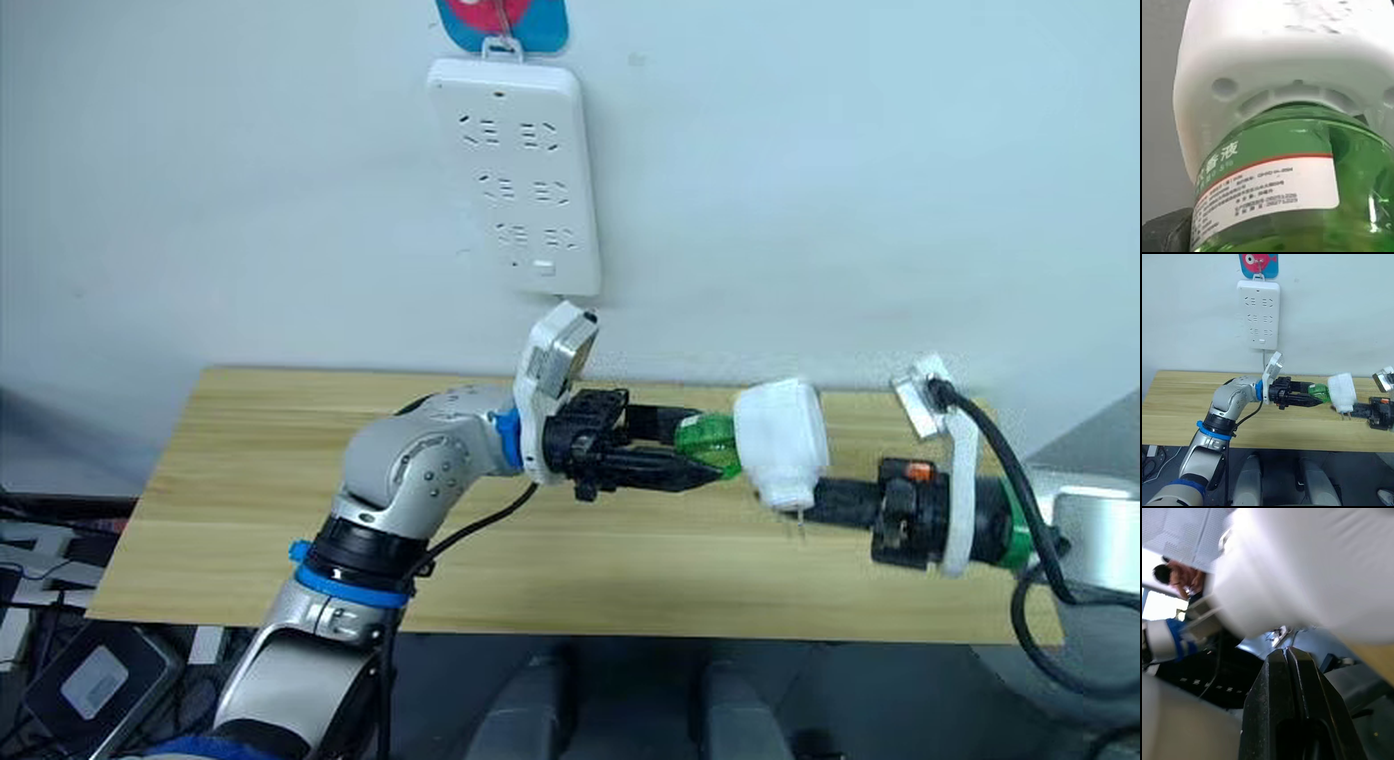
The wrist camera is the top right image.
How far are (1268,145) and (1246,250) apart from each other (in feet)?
0.06

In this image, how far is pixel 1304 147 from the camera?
3.28 inches

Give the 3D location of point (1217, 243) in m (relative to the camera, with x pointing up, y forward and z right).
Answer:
(-0.018, 0.077, -0.008)

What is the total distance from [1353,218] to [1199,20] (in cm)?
5.7

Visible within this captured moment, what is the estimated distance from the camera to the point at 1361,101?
0.341 ft

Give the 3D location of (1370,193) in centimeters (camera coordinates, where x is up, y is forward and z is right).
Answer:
(-1.1, 8.0, 1.7)

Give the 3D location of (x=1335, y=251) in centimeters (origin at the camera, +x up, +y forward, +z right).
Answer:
(-2.0, 7.7, 1.0)

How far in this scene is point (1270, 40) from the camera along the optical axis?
98 millimetres

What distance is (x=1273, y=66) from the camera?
9.9cm

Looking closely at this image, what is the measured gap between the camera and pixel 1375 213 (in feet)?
0.26

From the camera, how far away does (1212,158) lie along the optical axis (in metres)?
0.09

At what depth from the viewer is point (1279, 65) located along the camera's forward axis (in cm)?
9.9

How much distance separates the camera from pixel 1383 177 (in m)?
0.08

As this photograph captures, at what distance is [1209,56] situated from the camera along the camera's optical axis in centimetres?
10.0
